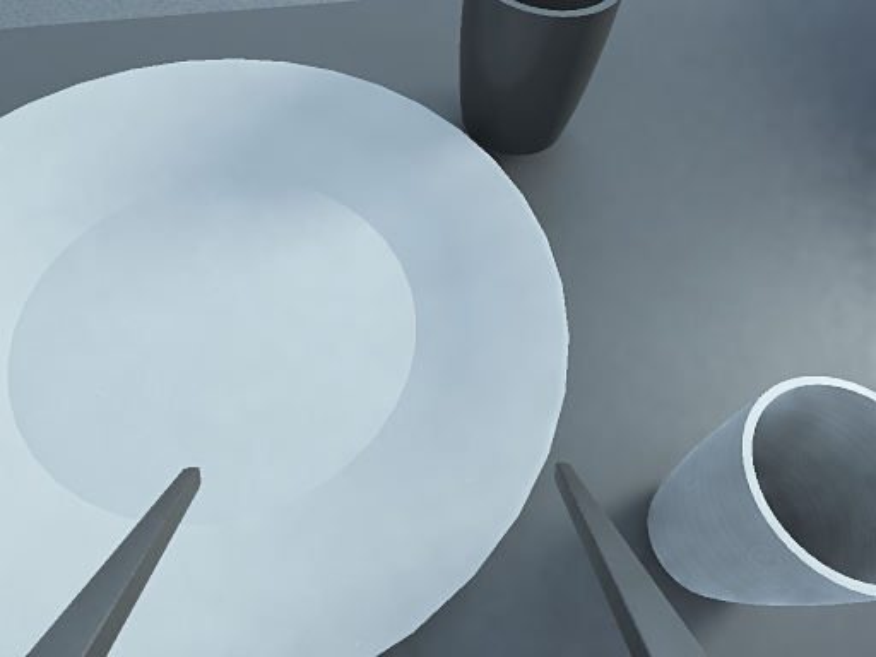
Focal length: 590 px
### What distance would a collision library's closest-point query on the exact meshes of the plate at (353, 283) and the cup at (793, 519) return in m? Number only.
0.04

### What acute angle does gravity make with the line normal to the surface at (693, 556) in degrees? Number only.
85

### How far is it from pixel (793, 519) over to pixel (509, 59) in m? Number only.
0.19

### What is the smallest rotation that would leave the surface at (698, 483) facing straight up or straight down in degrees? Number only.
88

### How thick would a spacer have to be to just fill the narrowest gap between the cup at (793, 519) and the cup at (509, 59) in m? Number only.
0.15

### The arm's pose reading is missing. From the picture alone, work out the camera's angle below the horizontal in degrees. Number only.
61

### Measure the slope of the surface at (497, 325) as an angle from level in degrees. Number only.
22

